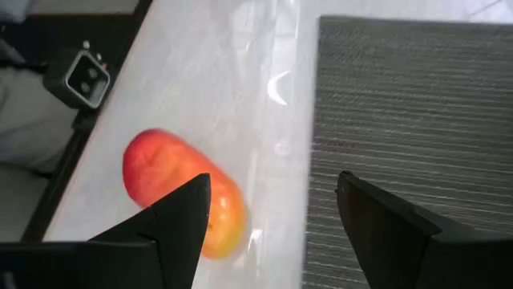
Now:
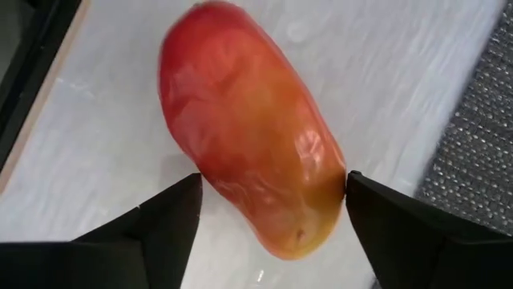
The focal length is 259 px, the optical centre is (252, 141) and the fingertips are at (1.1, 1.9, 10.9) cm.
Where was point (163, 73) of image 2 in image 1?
[123, 165]
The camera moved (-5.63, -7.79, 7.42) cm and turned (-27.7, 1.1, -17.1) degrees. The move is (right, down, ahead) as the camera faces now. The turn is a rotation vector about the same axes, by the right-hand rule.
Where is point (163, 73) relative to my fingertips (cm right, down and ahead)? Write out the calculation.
In image 1: (123, 165)
Lens distortion: small
With the camera's turn undone = (123, 165) rotated by (27.7, -1.1, 17.1) degrees = (120, -12)
Parallax in y = -12 − 73 = -85 px
Pixels from centre = -12 − 141 = -153 px
Depth = (focal length × move down − pixels from centre × move ahead) ÷ parallax = (259 × (-7.79) − (-153) × 7.42) ÷ (-85) = (-2017.61 − (-1135.26)) ÷ (-85) = -882.35 ÷ (-85) = 10.4 cm
Right of the camera = (x − centre x) × depth ÷ focal length = (163 − 252) × 10.4 ÷ 259 = -3.6 cm
Down from the camera = (y − centre y) × depth ÷ focal length = (73 − 141) × 10.4 ÷ 259 = -2.7 cm
Offset = (right, down, depth) − fingertips = (-3.6, -2.7, 10.4) − (1.1, 1.9, 10.9) = (-4.7, -4.6, -0.5) cm
Would closing now pinch that exact spot? no
